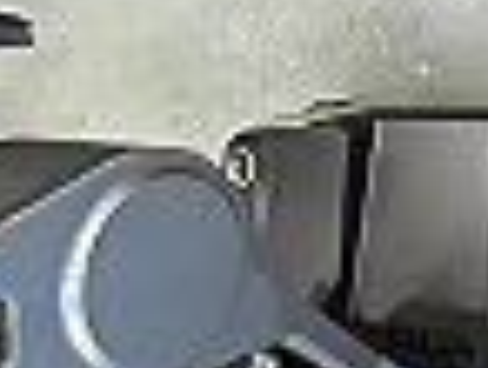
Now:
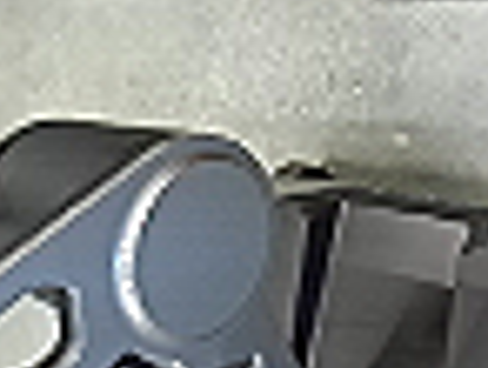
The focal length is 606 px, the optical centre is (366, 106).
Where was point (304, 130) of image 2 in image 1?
[325, 73]
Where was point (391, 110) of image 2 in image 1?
[411, 43]
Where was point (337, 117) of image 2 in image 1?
[358, 56]
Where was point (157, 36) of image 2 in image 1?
[173, 2]
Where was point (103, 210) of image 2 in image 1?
moved
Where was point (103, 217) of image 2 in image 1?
moved
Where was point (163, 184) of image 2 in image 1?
moved
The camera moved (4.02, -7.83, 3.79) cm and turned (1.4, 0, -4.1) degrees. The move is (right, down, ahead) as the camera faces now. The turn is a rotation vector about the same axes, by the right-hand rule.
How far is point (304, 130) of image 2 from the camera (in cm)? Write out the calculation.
Same point in image 1: (325, 73)
Lens distortion: small
With the camera's turn undone = (325, 73) rotated by (-1.4, 0, 4.1) degrees = (327, 85)
Parallax in y = 85 - 130 = -45 px
Pixels from centre = 85 - 106 = -21 px
Depth = (focal length · move down - pixels from centre · move ahead) / parallax = (606 · (-7.83) - (-21) · 3.79) / (-45) = (-4744.98 - (-79.59)) / (-45) = -4665.39 / (-45) = 103.7 cm
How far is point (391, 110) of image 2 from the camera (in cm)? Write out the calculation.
Same point in image 1: (411, 43)
Lens distortion: small
With the camera's turn undone = (411, 43) rotated by (-1.4, 0, 4.1) degrees = (415, 61)
Parallax in y = 61 - 110 = -49 px
Pixels from centre = 61 - 106 = -45 px
Depth = (focal length · move down - pixels from centre · move ahead) / parallax = (606 · (-7.83) - (-45) · 3.79) / (-49) = (-4744.98 - (-170.55)) / (-49) = -4574.43 / (-49) = 93.4 cm
